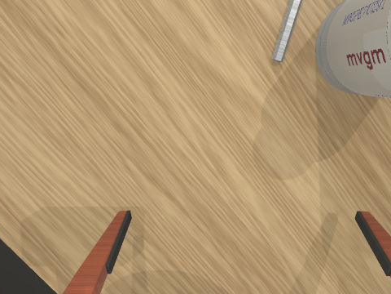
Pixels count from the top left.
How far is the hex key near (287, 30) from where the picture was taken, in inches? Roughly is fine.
Looks like 5 inches.
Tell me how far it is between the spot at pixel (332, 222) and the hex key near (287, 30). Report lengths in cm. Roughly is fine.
~10 centimeters
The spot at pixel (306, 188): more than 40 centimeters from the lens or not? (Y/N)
N
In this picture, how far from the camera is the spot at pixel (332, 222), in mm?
Its depth is about 160 millimeters.
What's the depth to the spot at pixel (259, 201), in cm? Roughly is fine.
Depth: 16 centimeters.
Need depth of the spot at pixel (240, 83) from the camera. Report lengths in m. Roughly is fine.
The spot at pixel (240, 83) sits about 0.15 meters away.
